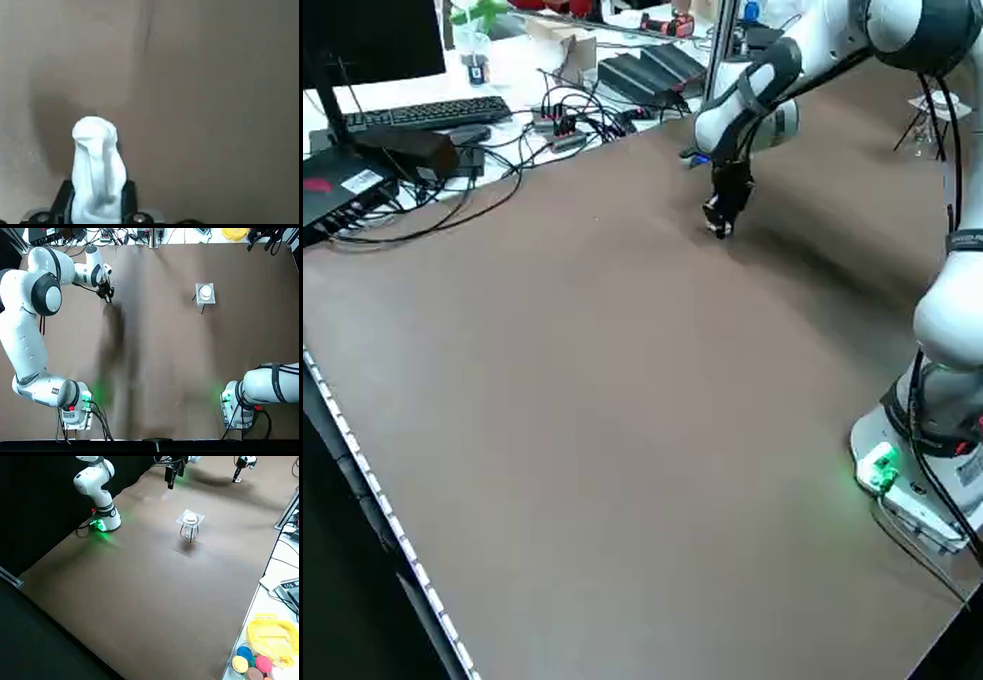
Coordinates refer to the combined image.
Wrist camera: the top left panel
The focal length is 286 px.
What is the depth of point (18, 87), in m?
0.15
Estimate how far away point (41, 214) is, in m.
0.11
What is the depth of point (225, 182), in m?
0.16
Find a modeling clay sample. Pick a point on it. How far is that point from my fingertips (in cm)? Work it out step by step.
Where the fingertips would meet: pixel (99, 196), depth ≈ 15.6 cm
Modeling clay sample: pixel (95, 172), depth ≈ 13.6 cm
Forward = object depth - fingertip depth = 13.6 - 15.6 = -2.0 cm
Right of the fingertips ≈ -0.1 cm
Down from the fingertips ≈ -1.8 cm
Distance = sqrt(forward^2 + right^2 + down^2) = sqrt((-2.0)^2 + (-0.1)^2 + (-1.8)^2) = 2.7 cm
